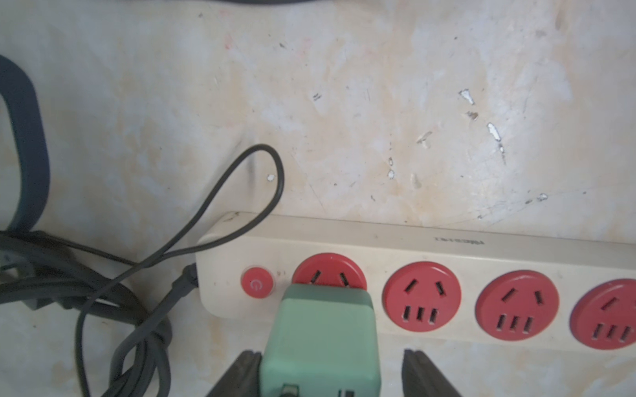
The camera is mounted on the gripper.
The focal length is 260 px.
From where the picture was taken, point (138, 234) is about 15.6cm away.
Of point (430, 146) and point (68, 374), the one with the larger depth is point (68, 374).
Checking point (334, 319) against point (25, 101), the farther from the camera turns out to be point (25, 101).
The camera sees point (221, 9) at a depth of 12.1cm.
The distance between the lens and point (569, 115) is 12.3cm.
